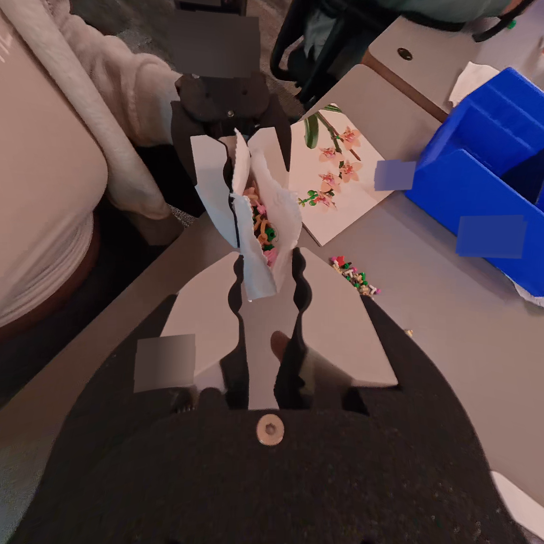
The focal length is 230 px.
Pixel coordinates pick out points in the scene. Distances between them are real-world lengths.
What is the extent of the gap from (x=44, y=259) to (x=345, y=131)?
426 mm

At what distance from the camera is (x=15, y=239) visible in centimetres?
17.9

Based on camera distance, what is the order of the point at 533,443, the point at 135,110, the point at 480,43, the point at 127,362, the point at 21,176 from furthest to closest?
the point at 480,43 > the point at 533,443 > the point at 135,110 > the point at 21,176 > the point at 127,362

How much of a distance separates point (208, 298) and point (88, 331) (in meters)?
0.205

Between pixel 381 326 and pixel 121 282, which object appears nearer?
pixel 381 326

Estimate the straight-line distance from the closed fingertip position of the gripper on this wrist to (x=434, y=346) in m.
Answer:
0.288

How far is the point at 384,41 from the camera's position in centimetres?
45.2

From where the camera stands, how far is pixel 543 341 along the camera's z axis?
344mm

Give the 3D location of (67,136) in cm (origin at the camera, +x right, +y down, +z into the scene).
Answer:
(-18.1, -12.0, 20.2)

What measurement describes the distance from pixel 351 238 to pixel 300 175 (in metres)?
0.117

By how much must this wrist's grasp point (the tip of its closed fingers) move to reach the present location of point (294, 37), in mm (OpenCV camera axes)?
(75, -753, 601)

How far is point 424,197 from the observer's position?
343mm

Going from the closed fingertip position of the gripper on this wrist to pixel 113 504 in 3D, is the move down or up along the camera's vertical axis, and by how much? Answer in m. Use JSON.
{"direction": "down", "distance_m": 0.051}

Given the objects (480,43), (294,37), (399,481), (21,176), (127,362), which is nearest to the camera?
(399,481)

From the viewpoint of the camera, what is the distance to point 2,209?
167mm

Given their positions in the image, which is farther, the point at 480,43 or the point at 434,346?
the point at 480,43

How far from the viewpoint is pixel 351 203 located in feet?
1.102

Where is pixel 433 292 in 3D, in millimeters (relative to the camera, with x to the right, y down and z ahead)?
(231, 29, 325)

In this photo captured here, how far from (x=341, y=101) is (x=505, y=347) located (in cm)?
46.1

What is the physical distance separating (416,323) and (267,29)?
207.5 cm

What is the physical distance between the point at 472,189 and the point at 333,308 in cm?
33.1

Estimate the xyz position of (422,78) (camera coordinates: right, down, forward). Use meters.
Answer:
(0.296, -0.379, 0.447)

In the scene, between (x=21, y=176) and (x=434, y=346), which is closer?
(x=21, y=176)

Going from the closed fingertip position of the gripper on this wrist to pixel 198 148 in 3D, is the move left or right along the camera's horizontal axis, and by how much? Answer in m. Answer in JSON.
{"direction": "left", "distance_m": 0.056}

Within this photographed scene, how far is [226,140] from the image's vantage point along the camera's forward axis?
20.0 cm

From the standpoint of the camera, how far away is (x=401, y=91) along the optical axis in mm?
443

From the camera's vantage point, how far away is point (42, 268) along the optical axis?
224 mm
